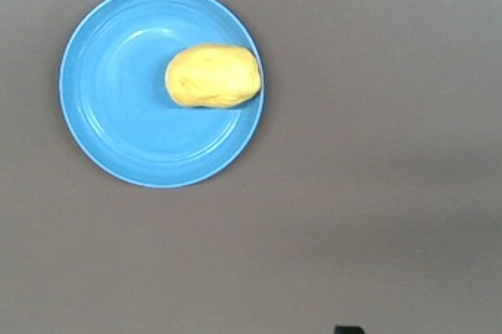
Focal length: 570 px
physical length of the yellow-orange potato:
89 mm
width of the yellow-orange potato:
60 mm
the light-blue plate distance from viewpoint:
576 mm
